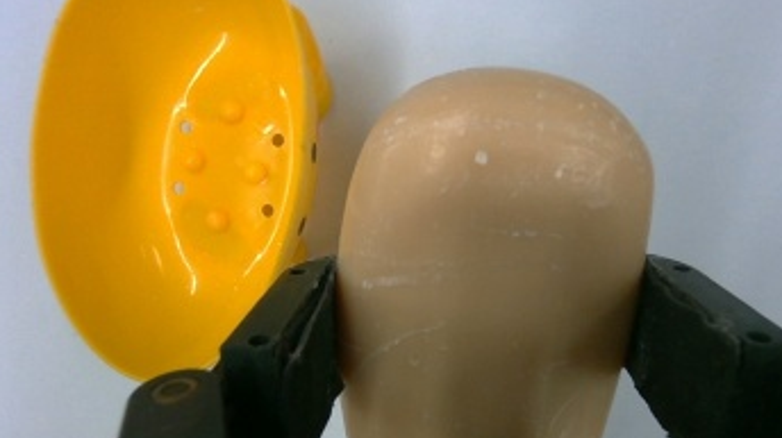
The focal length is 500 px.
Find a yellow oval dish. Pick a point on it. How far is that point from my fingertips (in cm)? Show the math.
Where the fingertips would meet: pixel (485, 287), depth ~ 11.4 cm
Yellow oval dish: pixel (182, 98), depth ~ 15.9 cm
Ahead = object depth - fingertip depth = 15.9 - 11.4 = 4.5 cm
Right of the fingertips ~ -9.4 cm
Down from the fingertips ~ -5.8 cm
Straight-line distance = sqrt(ahead**2 + right**2 + down**2) = sqrt(4.5**2 + (-9.4)**2 + (-5.8)**2) = 11.9 cm
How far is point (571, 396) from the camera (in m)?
0.086
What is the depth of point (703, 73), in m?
0.178
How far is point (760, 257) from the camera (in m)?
0.186
